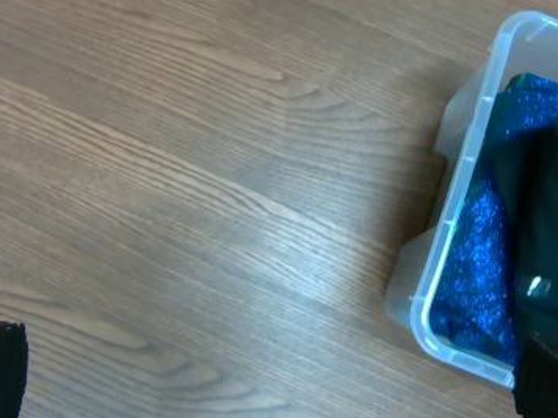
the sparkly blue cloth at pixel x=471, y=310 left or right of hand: Right.
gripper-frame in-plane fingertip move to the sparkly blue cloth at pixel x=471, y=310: Right 0.14 metres / down 0.17 metres.
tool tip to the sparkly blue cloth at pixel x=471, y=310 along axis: 0.21 metres.
